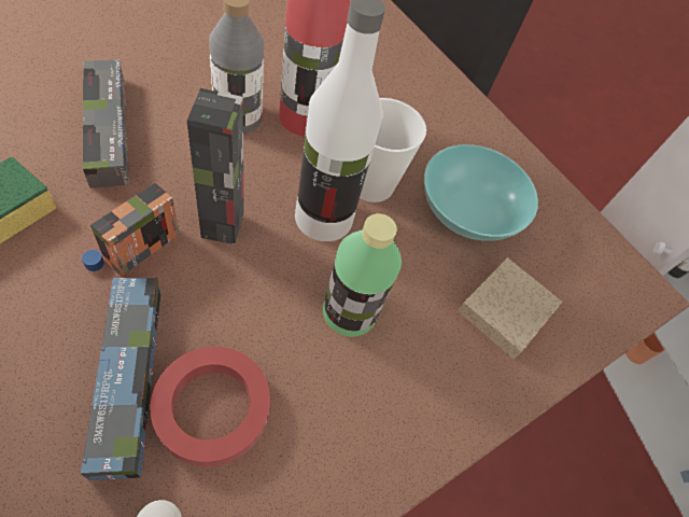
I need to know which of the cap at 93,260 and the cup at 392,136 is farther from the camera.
the cup
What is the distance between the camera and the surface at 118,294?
about 22.3 inches
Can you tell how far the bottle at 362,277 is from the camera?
about 20.2 inches
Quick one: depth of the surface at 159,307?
about 23.6 inches
